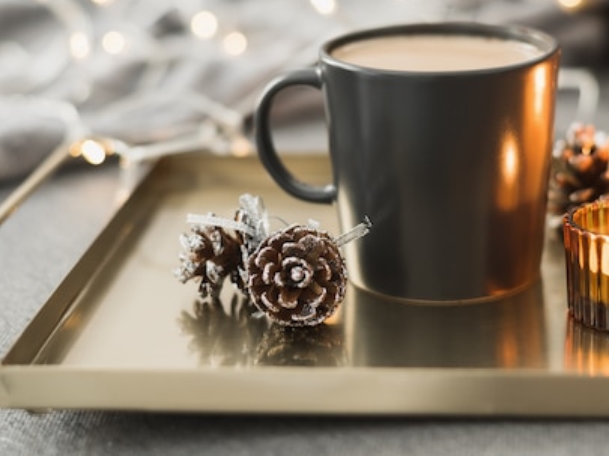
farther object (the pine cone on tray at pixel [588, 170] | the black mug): The pine cone on tray.
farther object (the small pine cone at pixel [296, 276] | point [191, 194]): Point [191, 194].
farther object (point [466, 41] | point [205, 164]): Point [205, 164].
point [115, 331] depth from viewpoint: 68.0 centimetres.
